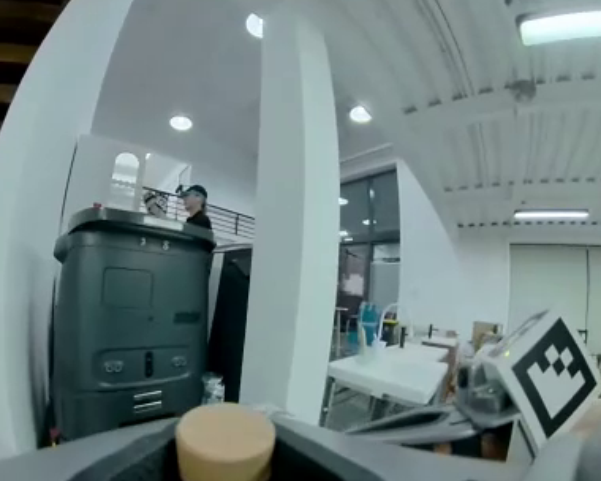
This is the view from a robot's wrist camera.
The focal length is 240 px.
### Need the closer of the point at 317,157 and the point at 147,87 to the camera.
The point at 317,157 sits closer.

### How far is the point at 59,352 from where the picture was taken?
Its depth is about 0.40 meters.

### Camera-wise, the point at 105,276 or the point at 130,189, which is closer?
I'd say the point at 105,276.

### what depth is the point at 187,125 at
I'd estimate 4.81 meters.

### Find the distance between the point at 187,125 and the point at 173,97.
Around 0.81 meters.

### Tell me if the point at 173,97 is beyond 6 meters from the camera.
No

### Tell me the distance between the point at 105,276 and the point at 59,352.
Just about 0.29 meters.

